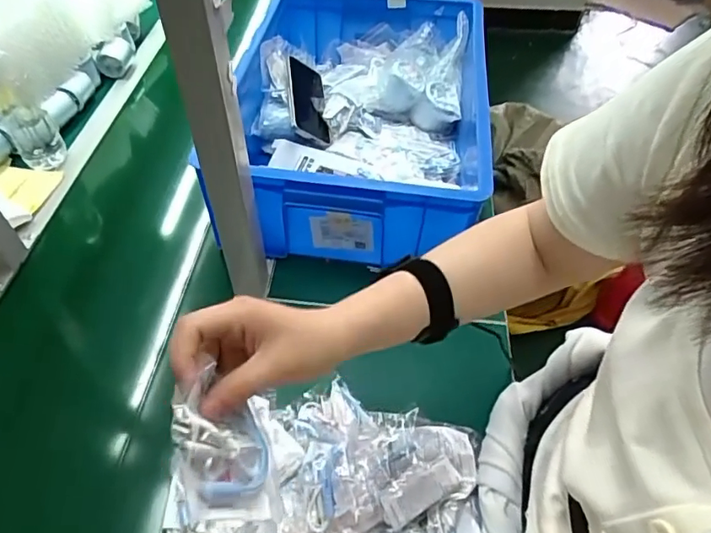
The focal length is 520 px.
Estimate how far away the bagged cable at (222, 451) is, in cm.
29.0
